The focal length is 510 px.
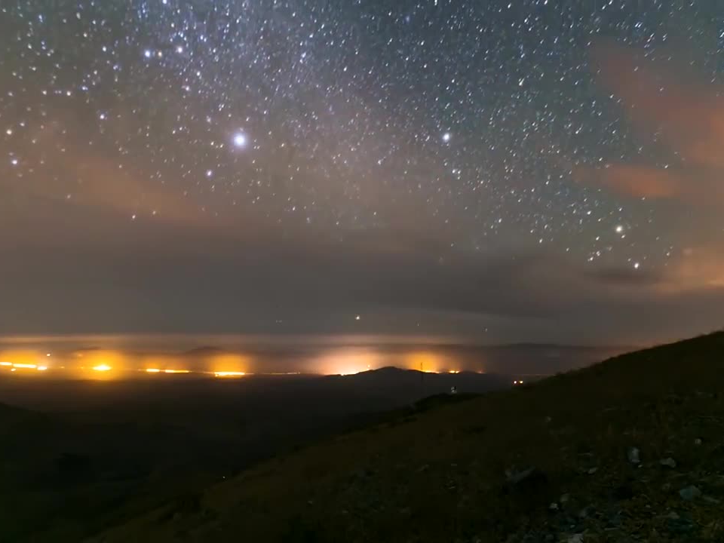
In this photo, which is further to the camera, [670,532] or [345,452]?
[345,452]

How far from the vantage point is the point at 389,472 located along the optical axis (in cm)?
1605

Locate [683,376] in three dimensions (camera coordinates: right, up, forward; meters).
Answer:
(11.08, -3.63, 17.36)

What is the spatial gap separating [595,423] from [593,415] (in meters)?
1.06

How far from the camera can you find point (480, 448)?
1543cm

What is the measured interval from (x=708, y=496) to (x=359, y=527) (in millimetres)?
7076

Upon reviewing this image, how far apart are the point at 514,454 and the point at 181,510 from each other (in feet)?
57.6

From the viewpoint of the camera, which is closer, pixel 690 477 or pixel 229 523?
pixel 690 477

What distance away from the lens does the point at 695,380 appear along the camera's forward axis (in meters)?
16.3

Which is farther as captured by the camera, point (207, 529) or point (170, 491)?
point (170, 491)

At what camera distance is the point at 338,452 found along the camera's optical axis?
80.8 feet

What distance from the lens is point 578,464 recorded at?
440 inches

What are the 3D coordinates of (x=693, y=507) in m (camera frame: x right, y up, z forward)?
(5.29, -3.76, 8.04)

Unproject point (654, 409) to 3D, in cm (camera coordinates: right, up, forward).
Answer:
(820, -389, 1415)

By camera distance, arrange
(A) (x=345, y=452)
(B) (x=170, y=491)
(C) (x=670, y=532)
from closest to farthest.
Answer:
(C) (x=670, y=532), (A) (x=345, y=452), (B) (x=170, y=491)

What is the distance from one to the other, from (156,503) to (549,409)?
31887 millimetres

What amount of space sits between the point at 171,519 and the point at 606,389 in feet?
63.5

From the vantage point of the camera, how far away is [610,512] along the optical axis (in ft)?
28.4

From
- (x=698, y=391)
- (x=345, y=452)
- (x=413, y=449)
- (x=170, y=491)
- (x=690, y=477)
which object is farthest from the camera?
(x=170, y=491)

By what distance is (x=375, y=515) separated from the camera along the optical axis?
12260 mm

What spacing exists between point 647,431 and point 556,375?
17.0m

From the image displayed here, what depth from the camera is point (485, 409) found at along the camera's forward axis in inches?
931

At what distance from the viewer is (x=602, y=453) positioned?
11.5 meters
